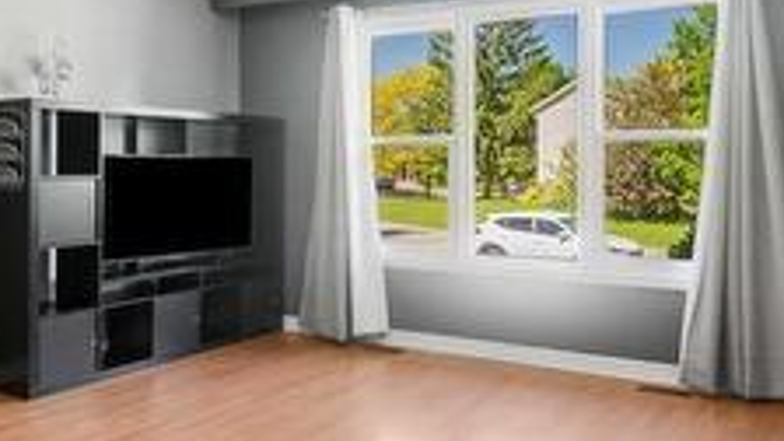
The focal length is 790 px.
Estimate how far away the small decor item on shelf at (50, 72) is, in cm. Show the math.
Edge pixels: (52, 37), (52, 101)
Actual span ≈ 35.4 cm
Apparent span = 101 - 37 = 64 px
Distance = focal length · actual span / apparent span = 790 · 35.4 / 64 = 437.0 cm
